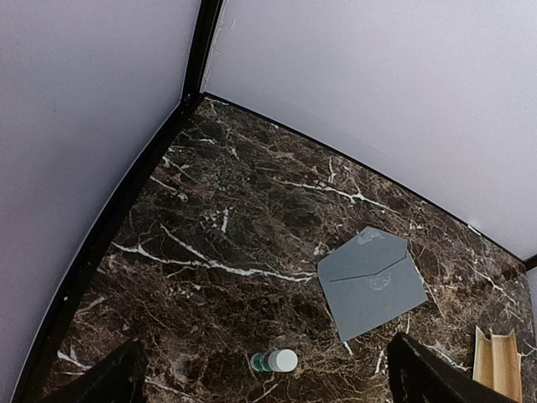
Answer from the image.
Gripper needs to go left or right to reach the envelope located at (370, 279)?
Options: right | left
right
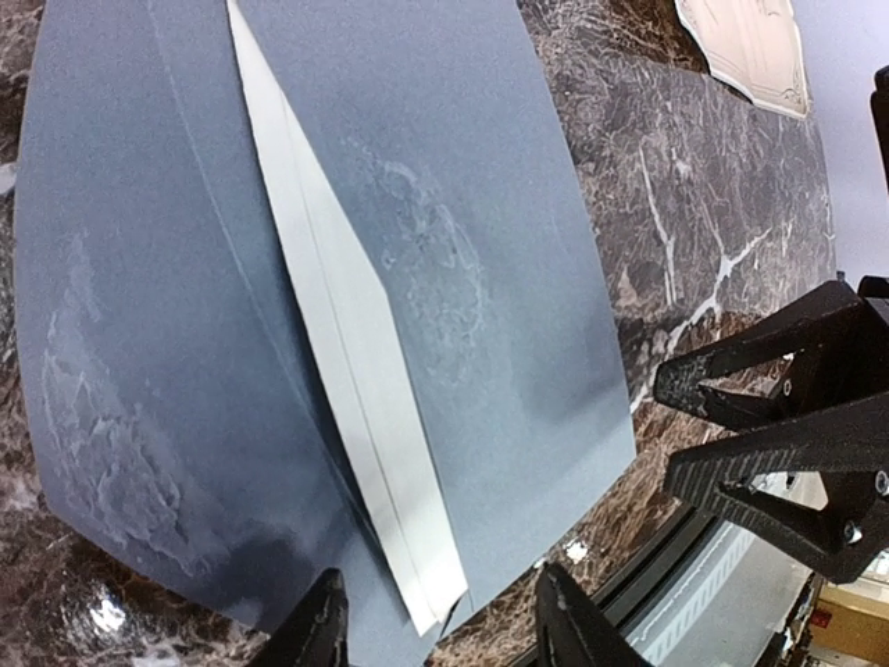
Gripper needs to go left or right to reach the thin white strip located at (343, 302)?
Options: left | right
left
